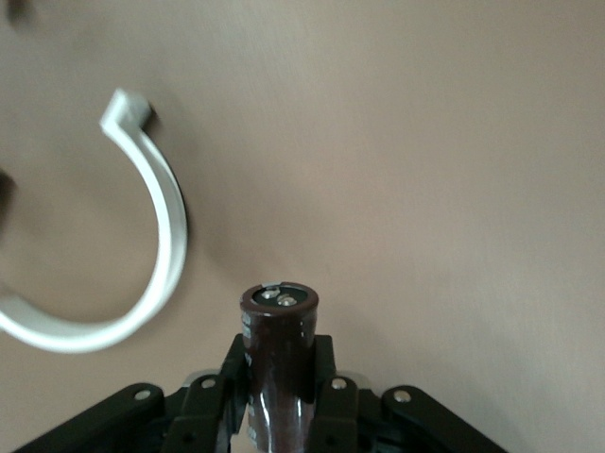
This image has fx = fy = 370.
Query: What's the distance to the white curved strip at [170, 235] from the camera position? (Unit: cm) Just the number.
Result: 22.3
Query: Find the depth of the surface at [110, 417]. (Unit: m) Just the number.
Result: 0.099
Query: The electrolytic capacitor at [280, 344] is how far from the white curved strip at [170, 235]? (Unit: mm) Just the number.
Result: 124
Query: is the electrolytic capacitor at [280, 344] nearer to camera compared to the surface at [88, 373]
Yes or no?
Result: yes
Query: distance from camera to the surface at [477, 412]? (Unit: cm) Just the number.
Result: 24.1
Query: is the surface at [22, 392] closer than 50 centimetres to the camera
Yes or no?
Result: yes
